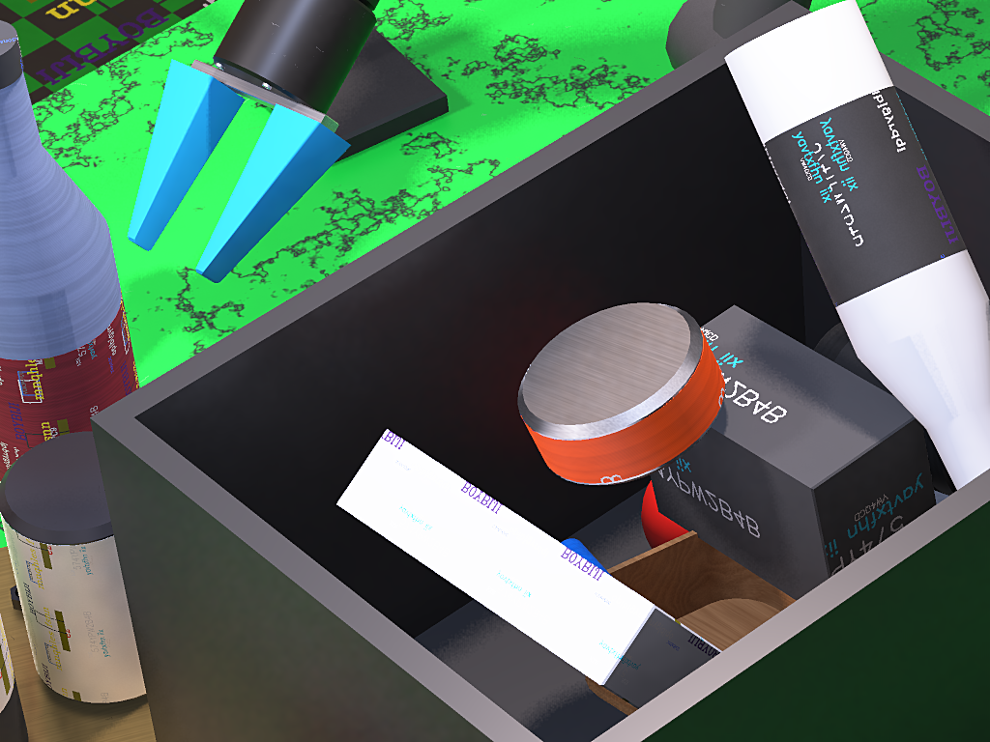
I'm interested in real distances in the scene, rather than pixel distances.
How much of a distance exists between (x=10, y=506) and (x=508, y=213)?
0.851 ft

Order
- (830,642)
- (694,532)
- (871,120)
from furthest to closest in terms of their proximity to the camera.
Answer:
(694,532), (871,120), (830,642)

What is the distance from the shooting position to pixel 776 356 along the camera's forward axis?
176.0cm

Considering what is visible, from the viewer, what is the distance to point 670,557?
1791 millimetres

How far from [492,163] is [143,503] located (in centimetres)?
51.2

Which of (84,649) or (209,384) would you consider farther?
(84,649)

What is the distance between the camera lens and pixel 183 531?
5.456ft

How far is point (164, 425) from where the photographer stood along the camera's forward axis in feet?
5.561

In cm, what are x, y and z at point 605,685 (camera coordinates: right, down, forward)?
(4.4, 12.4, 159.8)

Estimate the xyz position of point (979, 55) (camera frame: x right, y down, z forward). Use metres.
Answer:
(0.261, -0.170, 2.178)

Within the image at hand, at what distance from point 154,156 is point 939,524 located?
0.544m

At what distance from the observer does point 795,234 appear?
192.4 cm

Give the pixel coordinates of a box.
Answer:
(523,574)

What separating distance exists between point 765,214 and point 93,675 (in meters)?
0.379

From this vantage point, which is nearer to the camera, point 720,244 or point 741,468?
point 741,468

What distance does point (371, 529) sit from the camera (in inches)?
71.59

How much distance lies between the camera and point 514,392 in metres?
1.840

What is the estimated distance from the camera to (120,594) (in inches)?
71.61
